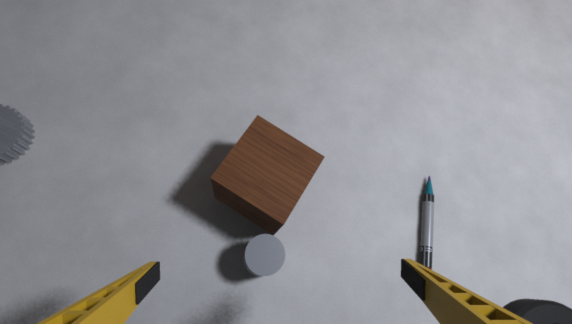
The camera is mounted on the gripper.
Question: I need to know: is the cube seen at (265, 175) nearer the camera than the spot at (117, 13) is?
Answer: yes

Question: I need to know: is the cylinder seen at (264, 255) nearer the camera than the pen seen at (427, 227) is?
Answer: yes

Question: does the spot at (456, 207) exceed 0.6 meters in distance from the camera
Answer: no

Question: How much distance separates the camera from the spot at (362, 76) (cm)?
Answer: 32.0 centimeters

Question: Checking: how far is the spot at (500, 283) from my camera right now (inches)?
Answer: 10.6 inches

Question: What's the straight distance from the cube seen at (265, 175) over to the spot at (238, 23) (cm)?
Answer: 18.6 centimeters

